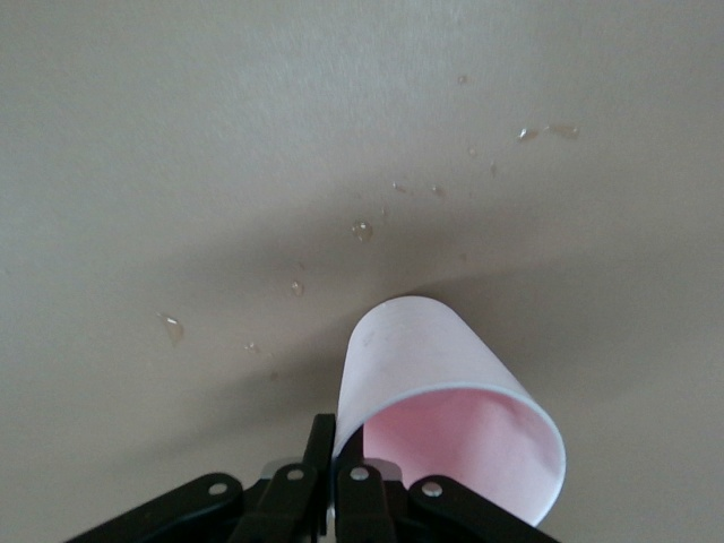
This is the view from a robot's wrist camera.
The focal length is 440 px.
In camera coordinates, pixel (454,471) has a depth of 7.0 in.
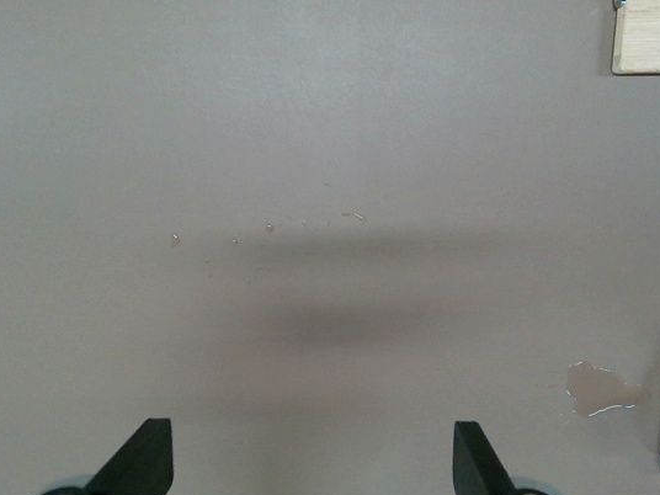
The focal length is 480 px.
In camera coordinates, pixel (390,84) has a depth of 18.7 in.
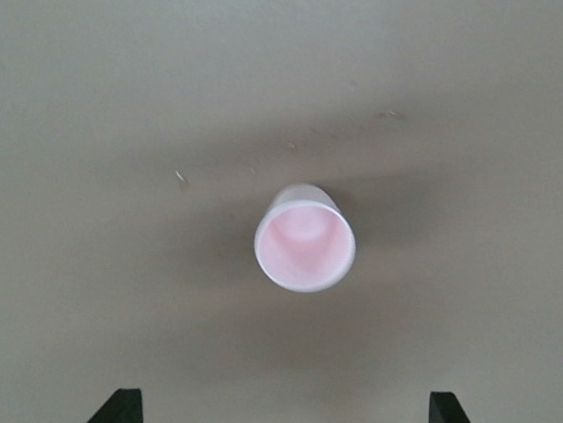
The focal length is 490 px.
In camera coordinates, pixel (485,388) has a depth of 20.9 in.
